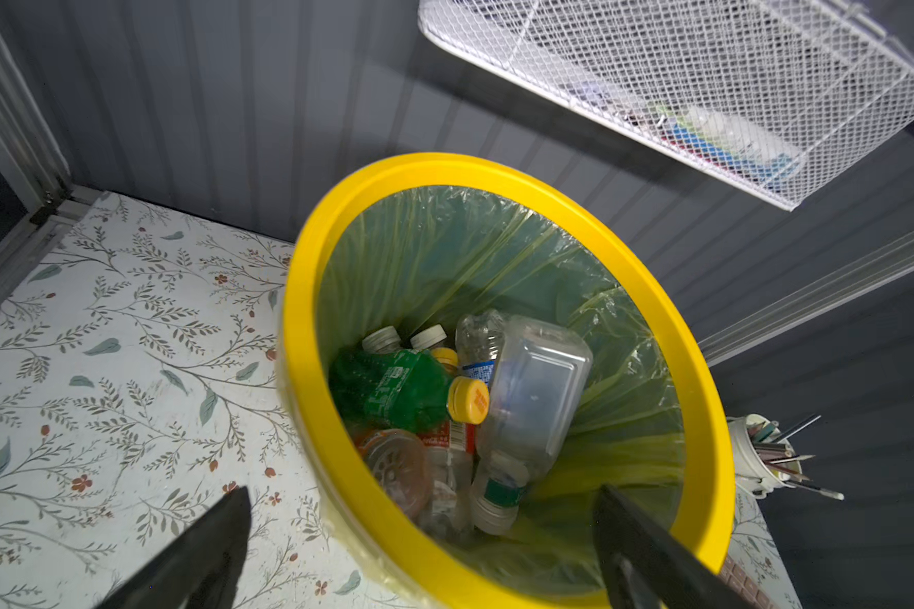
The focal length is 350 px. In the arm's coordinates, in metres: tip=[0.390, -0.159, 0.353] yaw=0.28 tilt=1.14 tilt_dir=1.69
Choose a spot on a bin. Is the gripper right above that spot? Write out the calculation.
Bin: at (418, 569)
Where the gripper would land: (381, 529)
Gap right in the picture ≈ 0.013 m
Gap up in the picture ≈ -0.011 m
Picture right, in the arm's axes = (cos(yaw), sin(yaw)) = (cos(0.28), sin(0.28)) = (0.961, 0.276)
Picture up, in the arm's axes = (-sin(yaw), cos(yaw)) = (-0.276, 0.961)
Move = gap right × picture right + gap up × picture up = 0.013 × (0.961, 0.276) + (-0.011) × (-0.276, 0.961) = (0.016, -0.007) m
New position = tip + move = (0.390, -0.159) + (0.016, -0.007) = (0.406, -0.166) m
Length of the move = √(0.016² + (-0.007)²) = 0.017 m
Lined up (within 0.02 m)? 0.017 < 0.02, so yes
